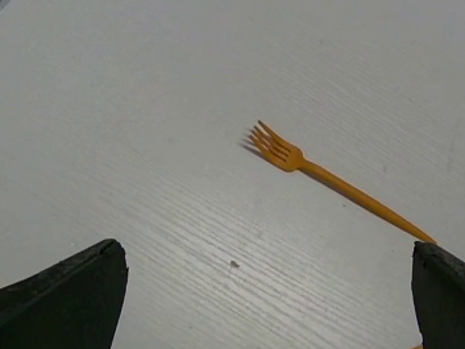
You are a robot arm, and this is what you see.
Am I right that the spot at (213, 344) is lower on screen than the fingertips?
Yes.

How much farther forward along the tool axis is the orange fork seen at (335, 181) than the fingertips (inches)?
Approximately 7.6 inches.

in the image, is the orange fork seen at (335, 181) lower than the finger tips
No.

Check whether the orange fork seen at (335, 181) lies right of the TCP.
yes

